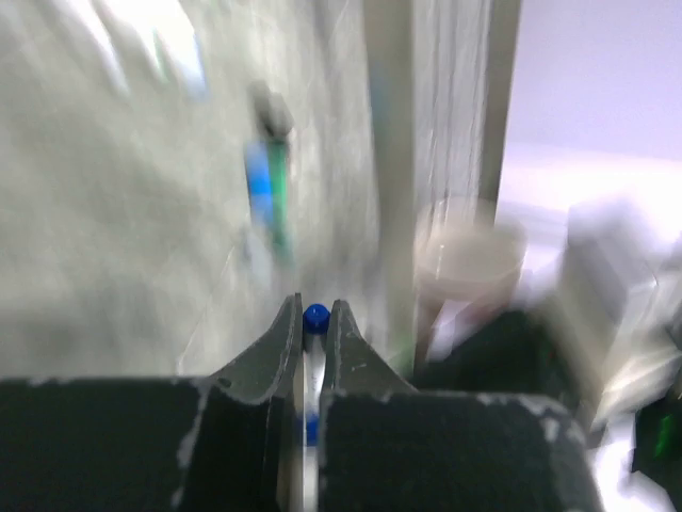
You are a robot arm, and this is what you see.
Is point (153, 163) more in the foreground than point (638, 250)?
No
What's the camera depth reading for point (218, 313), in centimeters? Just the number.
25
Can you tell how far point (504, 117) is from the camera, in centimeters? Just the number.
49
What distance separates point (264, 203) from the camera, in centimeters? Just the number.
26
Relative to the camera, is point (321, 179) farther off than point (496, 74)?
No
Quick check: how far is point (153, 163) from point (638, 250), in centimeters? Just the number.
20
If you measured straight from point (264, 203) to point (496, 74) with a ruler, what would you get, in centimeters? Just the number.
35
